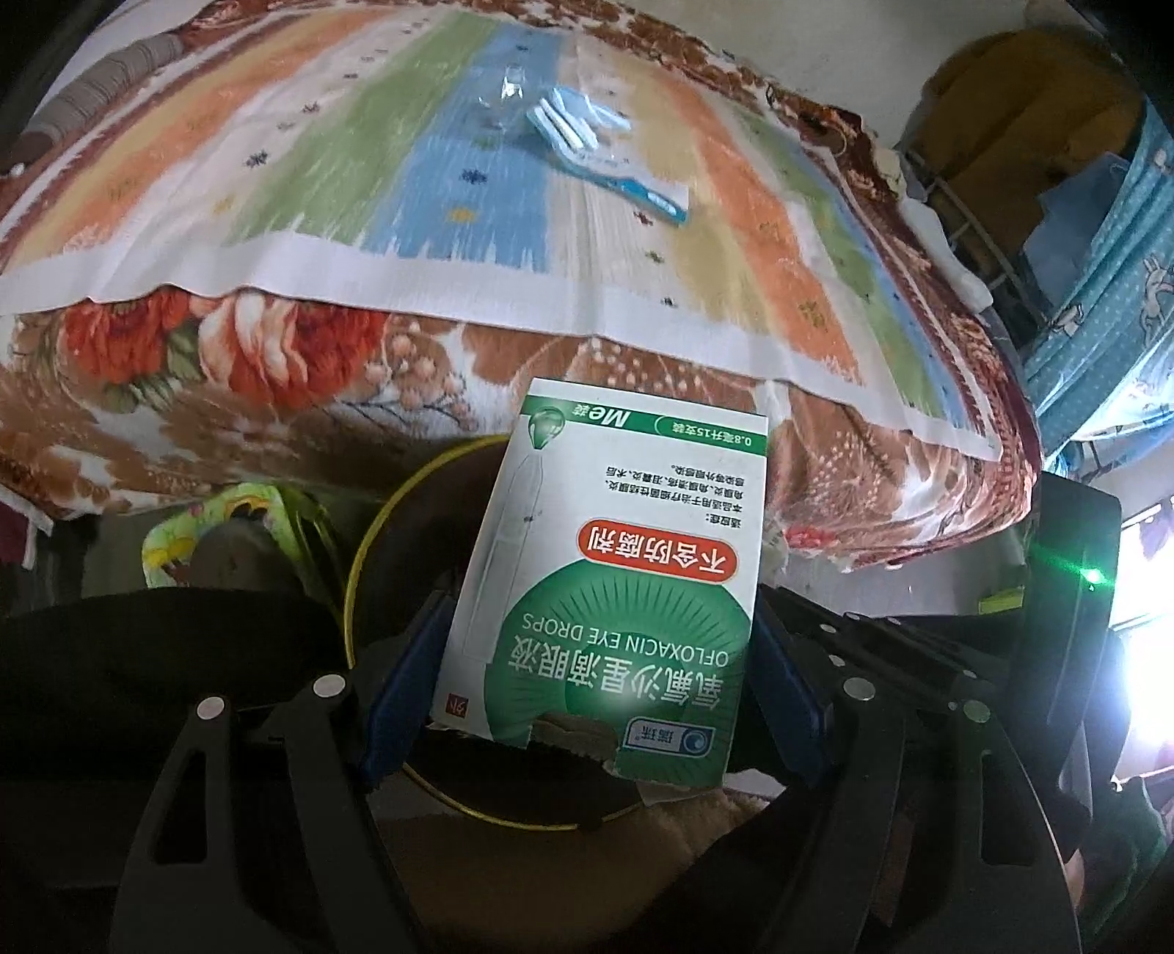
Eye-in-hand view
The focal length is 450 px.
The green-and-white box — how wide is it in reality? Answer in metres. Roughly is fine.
Close to 0.06 meters.
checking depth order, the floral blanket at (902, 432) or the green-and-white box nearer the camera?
The closer one is the green-and-white box.
